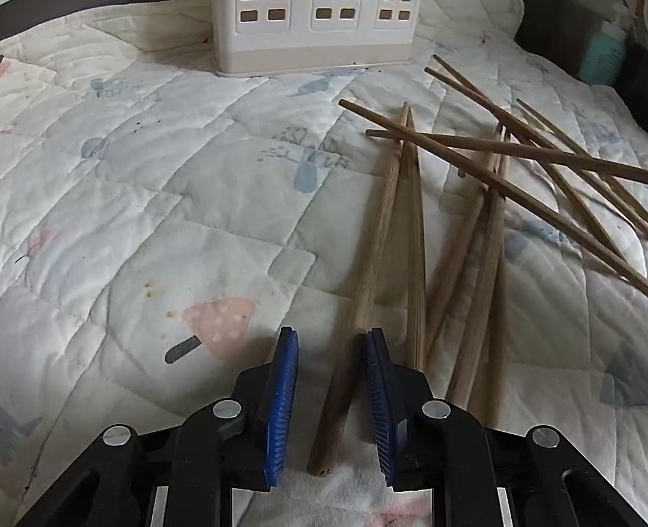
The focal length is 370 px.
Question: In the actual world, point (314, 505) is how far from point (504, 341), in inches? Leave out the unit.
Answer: 3.7

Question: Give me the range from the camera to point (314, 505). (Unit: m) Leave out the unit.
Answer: 0.094

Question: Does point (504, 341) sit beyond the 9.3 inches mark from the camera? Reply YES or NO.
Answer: NO.

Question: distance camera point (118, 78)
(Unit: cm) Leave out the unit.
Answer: 26.7

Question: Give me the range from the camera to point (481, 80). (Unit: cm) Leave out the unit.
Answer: 31.3

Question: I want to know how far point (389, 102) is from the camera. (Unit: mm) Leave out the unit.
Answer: 255

